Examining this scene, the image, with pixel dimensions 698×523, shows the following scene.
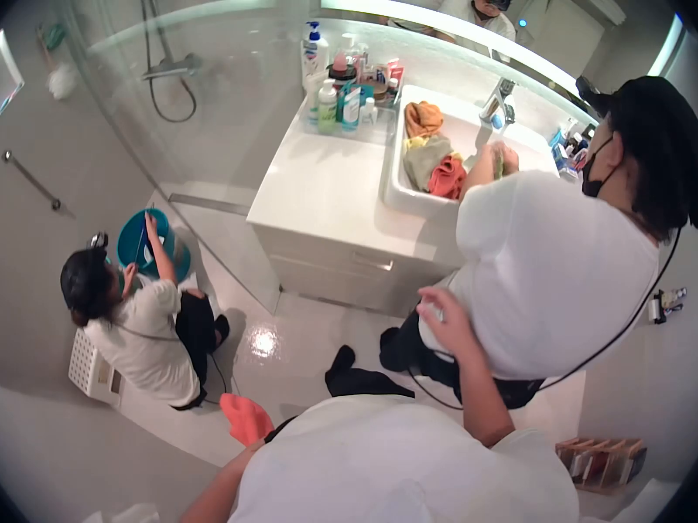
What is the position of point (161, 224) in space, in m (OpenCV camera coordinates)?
(-0.890, -0.167, 1.039)

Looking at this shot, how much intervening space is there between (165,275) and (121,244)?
17.63 inches

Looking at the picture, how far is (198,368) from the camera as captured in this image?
3.072ft

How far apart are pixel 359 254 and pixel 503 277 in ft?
1.256

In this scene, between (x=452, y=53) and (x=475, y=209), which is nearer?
(x=475, y=209)

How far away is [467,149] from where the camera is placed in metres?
0.777

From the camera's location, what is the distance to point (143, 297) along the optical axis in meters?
0.671

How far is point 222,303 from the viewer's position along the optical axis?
1.314 m

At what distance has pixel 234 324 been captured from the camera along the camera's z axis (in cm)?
127.0

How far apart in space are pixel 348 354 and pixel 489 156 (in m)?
1.029

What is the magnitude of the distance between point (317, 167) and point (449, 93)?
555mm

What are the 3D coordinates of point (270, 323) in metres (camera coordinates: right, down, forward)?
(-0.389, 0.314, 1.276)

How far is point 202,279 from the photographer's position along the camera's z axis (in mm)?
1361

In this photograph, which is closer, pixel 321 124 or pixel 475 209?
pixel 475 209

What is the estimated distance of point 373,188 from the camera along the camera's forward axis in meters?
0.656

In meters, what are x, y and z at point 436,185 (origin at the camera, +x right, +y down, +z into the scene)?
(0.217, -0.187, 0.621)

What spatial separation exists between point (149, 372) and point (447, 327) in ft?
3.170

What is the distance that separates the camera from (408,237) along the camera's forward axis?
61.6 centimetres

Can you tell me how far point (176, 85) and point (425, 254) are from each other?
1182 mm

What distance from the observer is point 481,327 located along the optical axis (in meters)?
0.377
